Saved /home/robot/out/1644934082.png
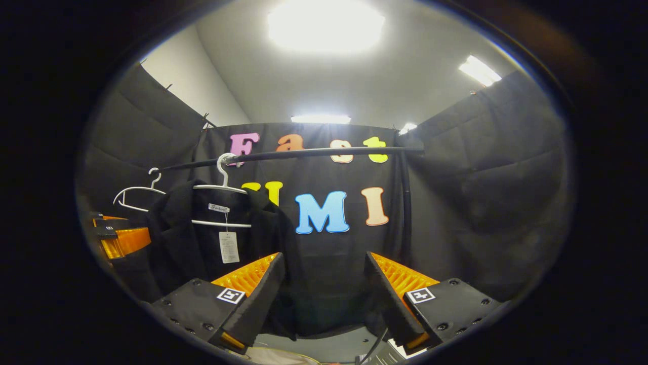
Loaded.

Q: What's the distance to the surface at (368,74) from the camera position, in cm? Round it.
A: 183 cm
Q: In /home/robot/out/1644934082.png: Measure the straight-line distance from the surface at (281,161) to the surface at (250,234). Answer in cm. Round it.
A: 89 cm
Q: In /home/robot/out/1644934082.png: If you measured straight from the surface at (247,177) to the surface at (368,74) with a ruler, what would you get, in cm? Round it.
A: 232 cm
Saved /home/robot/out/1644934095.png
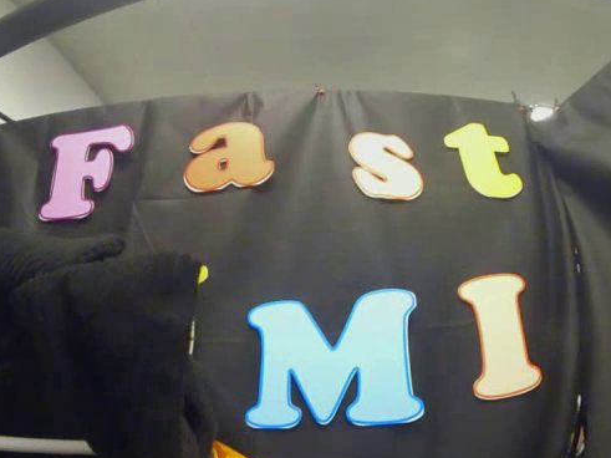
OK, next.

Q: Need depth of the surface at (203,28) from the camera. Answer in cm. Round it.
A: 223 cm
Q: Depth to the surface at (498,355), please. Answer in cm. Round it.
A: 73 cm
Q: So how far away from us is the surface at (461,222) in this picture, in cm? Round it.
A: 90 cm
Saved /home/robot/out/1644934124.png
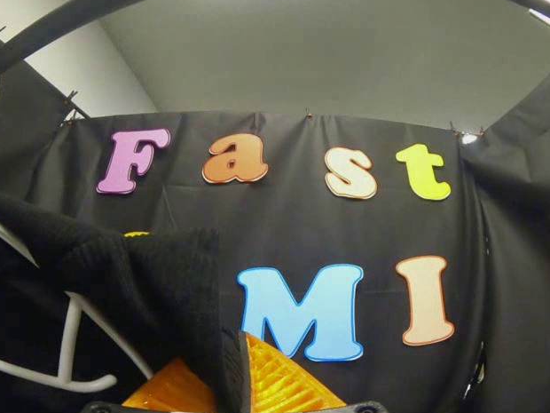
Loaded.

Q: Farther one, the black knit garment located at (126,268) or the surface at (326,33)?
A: The surface at (326,33)
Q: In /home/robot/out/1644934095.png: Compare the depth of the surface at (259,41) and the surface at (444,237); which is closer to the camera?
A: The surface at (444,237)
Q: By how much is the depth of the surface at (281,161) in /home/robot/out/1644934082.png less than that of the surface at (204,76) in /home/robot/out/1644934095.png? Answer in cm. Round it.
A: 151 cm
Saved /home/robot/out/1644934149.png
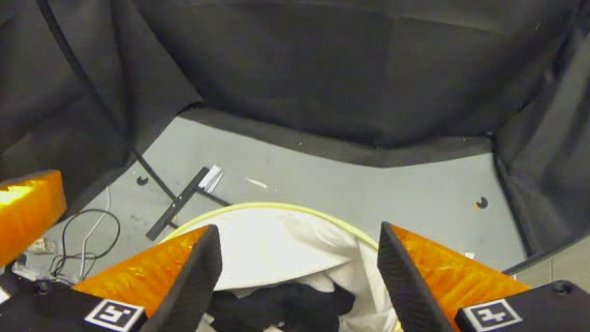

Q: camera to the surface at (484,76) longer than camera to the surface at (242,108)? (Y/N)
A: N
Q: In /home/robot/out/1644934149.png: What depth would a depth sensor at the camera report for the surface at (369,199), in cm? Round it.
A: 103 cm
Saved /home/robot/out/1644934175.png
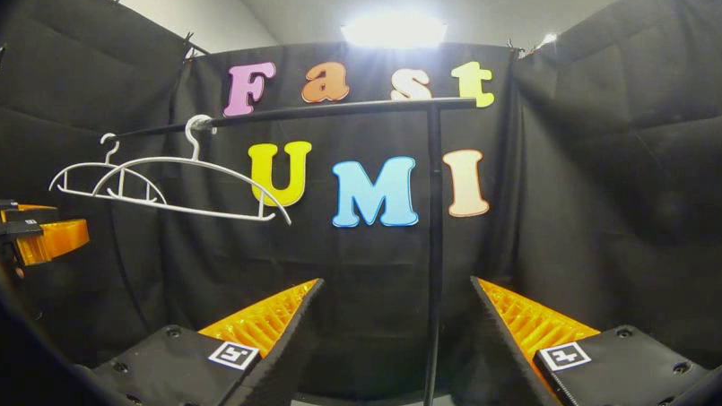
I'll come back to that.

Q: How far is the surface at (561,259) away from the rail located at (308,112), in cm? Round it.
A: 89 cm
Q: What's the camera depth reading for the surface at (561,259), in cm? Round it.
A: 76 cm
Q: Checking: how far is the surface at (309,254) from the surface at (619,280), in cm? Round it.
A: 106 cm
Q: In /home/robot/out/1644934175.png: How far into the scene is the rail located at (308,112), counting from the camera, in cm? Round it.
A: 39 cm
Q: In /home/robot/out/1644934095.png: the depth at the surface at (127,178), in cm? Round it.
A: 97 cm
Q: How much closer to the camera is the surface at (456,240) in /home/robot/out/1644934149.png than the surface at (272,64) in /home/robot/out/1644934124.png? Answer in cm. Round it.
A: 131 cm
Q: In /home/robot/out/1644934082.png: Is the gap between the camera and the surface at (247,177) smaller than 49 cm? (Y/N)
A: N
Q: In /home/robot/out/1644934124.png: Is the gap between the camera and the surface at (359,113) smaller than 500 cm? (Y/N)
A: Y
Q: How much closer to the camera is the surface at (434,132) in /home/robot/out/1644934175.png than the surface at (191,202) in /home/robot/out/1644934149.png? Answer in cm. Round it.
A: 64 cm
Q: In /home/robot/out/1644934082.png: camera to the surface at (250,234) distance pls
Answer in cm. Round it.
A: 36 cm
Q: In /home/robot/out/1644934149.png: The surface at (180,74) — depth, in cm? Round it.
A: 105 cm
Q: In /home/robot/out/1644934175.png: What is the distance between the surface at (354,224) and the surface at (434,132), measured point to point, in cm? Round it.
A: 81 cm
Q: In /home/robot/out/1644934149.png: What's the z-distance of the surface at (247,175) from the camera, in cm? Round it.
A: 106 cm
